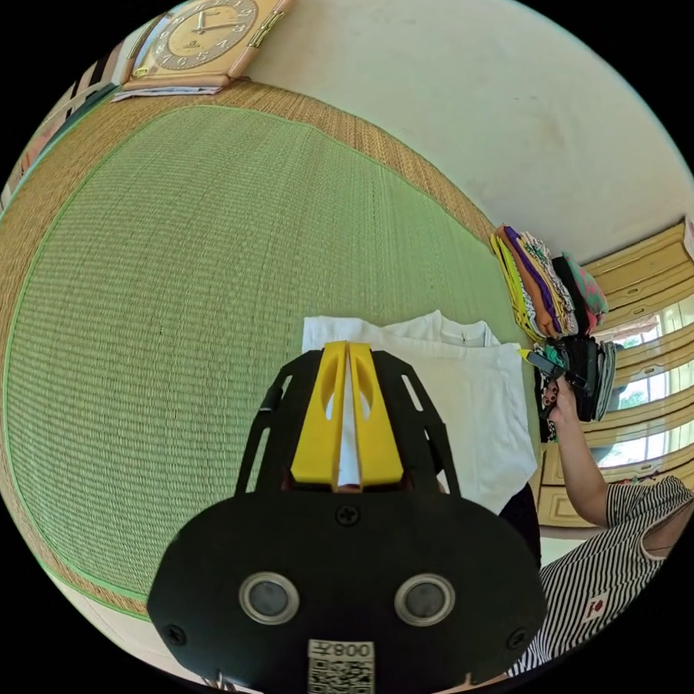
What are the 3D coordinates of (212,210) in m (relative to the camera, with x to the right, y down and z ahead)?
(-0.183, -0.187, 0.227)

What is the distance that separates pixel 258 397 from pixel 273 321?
0.292 ft

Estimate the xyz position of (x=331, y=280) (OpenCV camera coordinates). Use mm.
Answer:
(-22, -94, 296)

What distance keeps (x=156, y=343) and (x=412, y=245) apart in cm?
47.2

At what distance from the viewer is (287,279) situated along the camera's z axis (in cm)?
26.4

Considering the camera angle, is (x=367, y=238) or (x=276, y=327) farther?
(x=367, y=238)

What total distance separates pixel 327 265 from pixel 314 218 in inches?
3.49

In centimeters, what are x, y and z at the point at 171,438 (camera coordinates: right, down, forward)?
(-17.7, 9.1, 16.4)

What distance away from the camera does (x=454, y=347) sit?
1.290ft

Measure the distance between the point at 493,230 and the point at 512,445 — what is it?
3.378 feet

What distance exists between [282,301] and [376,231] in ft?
0.778

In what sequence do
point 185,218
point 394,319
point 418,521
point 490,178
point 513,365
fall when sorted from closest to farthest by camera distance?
point 418,521 → point 185,218 → point 394,319 → point 513,365 → point 490,178

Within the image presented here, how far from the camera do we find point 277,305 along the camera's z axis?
25.2 centimetres

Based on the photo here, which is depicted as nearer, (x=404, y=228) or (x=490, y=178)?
(x=404, y=228)

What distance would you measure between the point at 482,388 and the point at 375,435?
44.9cm

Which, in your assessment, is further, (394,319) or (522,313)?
(522,313)

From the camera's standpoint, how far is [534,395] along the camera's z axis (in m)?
0.665

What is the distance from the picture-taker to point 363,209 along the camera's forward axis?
369 millimetres

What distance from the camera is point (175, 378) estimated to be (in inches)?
7.08

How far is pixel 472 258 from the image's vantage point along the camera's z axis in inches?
22.92

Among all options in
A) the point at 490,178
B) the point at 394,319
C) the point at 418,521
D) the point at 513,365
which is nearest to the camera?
the point at 418,521

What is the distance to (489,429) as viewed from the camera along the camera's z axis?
0.402 m

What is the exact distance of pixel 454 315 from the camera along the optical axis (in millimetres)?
435
